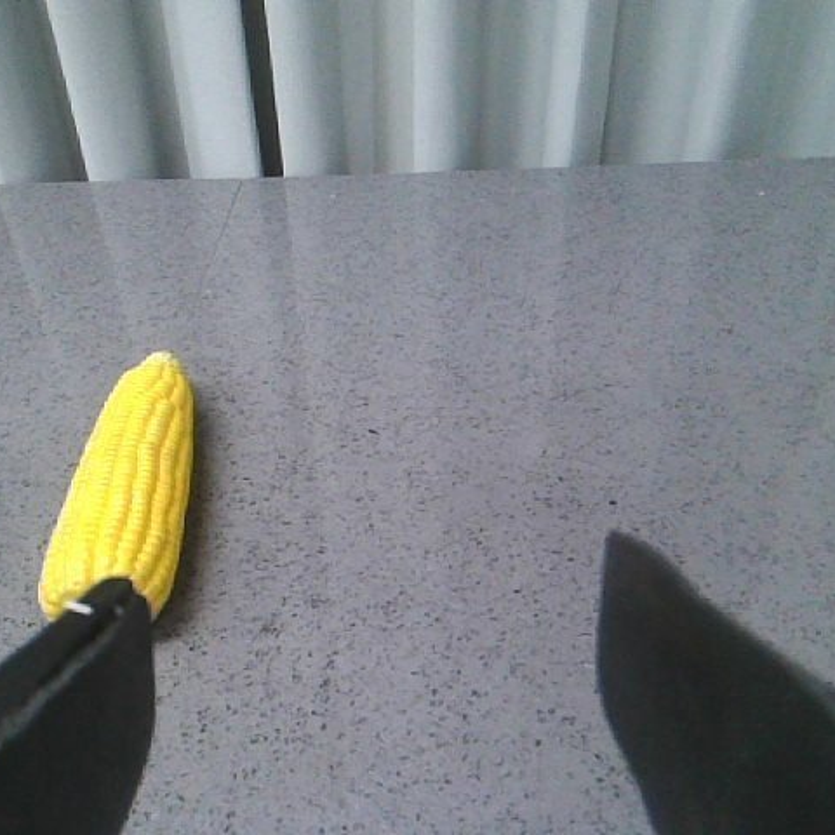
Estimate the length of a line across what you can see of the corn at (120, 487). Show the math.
True span ≈ 4.9 cm
Endpoints: (73, 478), (187, 501)
Span in the image = √((187 - 73)² + (501 - 478)²) = 116 px
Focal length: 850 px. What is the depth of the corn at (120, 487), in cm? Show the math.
Distance from the camera = focal length × true span / span in the image = 850 × 4.9 / 116 = 35.9 cm
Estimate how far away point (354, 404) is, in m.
0.47
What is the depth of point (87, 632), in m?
0.10
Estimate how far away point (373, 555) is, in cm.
38.0
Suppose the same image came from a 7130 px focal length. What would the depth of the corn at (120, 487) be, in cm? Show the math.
Distance from the camera = focal length × true span / span in the image = 7130 × 4.9 / 116 = 301.2 cm
